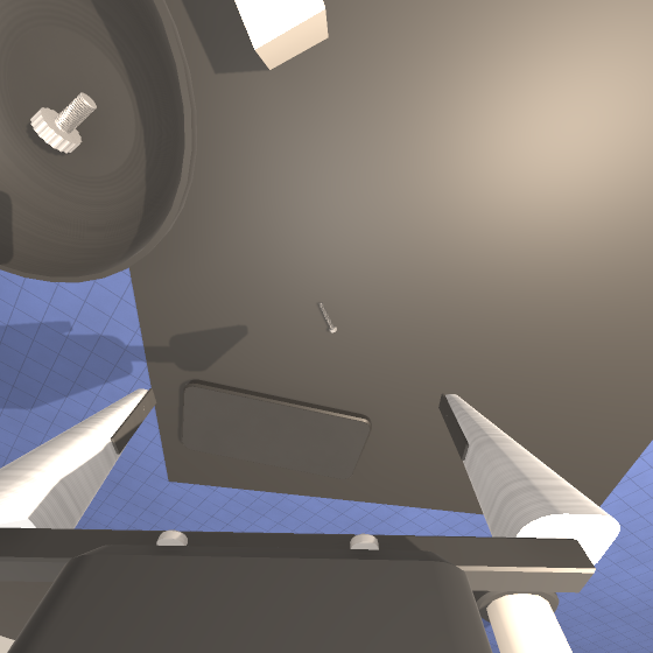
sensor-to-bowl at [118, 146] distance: 17.7 cm
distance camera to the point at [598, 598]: 37.9 cm
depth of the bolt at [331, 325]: 22.4 cm
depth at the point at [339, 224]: 19.5 cm
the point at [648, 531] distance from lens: 31.9 cm
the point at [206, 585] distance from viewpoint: 4.8 cm
